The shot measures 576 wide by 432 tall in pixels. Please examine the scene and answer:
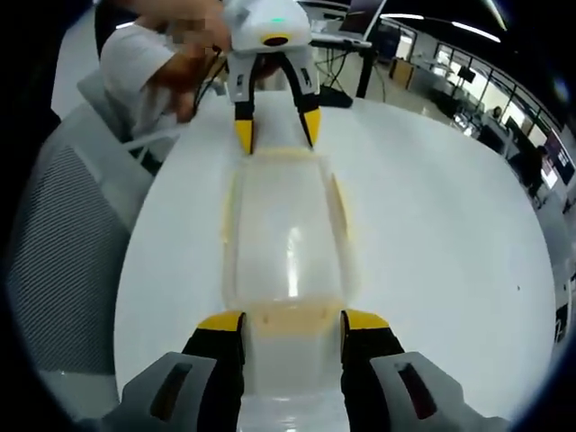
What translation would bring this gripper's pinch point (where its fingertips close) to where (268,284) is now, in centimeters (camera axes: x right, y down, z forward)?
(-3.0, -0.3, 2.5)

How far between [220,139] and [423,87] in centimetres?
494.0

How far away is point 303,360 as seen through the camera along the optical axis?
12.1 cm

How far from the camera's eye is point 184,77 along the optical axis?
407mm

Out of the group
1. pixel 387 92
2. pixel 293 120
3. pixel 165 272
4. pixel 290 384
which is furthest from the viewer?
pixel 387 92

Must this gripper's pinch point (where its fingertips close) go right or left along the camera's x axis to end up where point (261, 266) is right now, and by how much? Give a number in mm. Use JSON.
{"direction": "left", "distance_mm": 37}

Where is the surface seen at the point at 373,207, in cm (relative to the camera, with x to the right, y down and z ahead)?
(9.2, -1.7, 20.0)

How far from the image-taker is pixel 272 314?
0.458ft

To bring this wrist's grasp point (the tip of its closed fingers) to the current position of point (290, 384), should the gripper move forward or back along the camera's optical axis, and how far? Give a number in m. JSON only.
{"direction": "back", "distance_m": 0.019}

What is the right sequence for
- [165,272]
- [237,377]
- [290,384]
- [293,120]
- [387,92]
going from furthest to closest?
[387,92] > [293,120] > [165,272] > [290,384] > [237,377]

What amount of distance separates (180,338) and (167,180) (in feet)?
0.638

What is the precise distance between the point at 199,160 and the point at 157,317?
20.2 centimetres

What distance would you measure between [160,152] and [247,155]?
0.472m

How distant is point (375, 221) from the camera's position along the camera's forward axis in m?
0.190

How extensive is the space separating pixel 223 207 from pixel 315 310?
135 millimetres

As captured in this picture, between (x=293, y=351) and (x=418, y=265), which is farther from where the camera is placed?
(x=418, y=265)

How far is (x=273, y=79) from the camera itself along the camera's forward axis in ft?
4.780

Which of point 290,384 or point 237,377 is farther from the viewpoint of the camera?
point 290,384

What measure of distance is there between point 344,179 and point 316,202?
0.052 meters

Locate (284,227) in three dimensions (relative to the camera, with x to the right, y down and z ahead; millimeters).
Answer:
(-6, 5, 182)

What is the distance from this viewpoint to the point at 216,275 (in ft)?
0.506

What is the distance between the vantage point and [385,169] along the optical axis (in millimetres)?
237

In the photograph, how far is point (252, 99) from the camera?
183mm

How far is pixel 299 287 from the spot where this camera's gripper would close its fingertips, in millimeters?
25

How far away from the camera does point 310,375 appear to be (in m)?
0.114

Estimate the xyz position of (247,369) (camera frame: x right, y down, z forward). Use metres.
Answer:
(-0.035, 0.116, 0.114)
